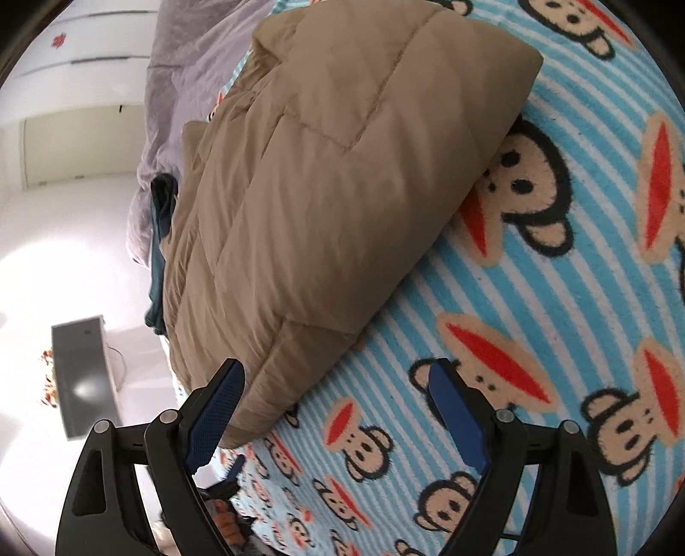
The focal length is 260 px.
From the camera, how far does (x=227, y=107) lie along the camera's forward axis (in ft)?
0.608

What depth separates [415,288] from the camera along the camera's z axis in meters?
0.144

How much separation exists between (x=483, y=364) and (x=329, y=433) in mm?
156

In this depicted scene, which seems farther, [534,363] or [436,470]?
[436,470]

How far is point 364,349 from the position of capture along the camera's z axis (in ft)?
0.573

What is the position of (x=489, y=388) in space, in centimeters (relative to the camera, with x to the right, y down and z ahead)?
(8.2, 5.1, 11.5)

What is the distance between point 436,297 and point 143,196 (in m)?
1.077

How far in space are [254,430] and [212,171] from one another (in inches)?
10.33

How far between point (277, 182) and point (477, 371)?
14.1 centimetres

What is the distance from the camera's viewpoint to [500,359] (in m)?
0.110

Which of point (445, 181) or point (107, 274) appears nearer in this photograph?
point (445, 181)

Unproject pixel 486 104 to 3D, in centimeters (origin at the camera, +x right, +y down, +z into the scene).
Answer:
(5.8, -7.1, 6.9)

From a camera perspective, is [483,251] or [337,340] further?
[337,340]

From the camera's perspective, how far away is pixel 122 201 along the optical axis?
1.945 metres

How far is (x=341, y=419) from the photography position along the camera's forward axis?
0.661 feet

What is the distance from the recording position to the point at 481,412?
7.0cm

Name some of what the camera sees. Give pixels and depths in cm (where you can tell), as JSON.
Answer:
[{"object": "dark monitor", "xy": [84, 377]}, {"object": "jacket", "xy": [325, 192], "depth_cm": 10.5}]

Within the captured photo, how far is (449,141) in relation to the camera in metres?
0.080
